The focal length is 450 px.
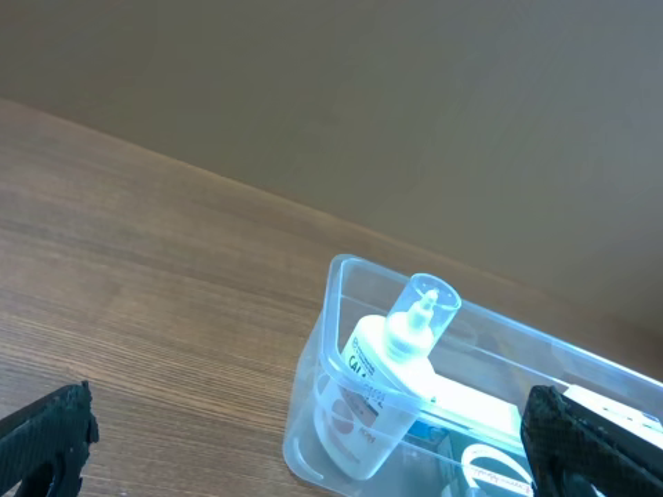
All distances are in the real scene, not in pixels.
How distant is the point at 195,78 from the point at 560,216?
1.776 ft

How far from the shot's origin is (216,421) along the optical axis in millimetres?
283

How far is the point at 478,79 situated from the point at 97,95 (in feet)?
1.538

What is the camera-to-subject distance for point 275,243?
50.7cm

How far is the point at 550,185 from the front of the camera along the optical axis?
2.105ft

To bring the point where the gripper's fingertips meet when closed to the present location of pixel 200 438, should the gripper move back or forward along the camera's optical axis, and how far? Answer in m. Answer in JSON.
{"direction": "forward", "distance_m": 0.174}

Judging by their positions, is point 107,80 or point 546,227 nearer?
point 107,80

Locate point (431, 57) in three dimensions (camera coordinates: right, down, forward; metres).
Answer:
(0.119, -0.229, 0.540)

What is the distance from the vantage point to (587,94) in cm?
57.7

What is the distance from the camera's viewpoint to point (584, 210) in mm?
667

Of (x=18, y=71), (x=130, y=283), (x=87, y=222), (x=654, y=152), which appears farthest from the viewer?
(x=654, y=152)

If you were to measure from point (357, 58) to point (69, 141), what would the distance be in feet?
1.154

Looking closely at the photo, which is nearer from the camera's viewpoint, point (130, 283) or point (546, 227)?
point (130, 283)

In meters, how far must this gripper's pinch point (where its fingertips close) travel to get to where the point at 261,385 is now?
0.243

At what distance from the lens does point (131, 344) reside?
12.04 inches

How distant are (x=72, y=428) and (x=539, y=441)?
0.092 metres

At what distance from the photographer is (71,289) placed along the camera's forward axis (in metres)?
0.323

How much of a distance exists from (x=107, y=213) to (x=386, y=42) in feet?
1.196

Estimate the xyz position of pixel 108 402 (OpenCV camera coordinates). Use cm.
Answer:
(-13.4, 9.3, 26.2)

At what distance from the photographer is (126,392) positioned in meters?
0.272

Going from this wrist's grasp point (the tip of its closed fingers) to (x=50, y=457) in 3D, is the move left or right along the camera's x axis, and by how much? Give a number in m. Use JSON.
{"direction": "left", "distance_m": 0.046}

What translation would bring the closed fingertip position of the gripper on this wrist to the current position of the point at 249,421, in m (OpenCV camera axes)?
(-0.049, 0.081, 0.199)

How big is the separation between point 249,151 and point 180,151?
0.296ft

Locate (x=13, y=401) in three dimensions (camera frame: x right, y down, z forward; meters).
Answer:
(-0.177, 0.085, 0.239)

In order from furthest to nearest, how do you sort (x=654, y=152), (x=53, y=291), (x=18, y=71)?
(x=654, y=152), (x=18, y=71), (x=53, y=291)

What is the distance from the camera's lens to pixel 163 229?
1.439ft

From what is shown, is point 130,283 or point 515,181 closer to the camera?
point 130,283
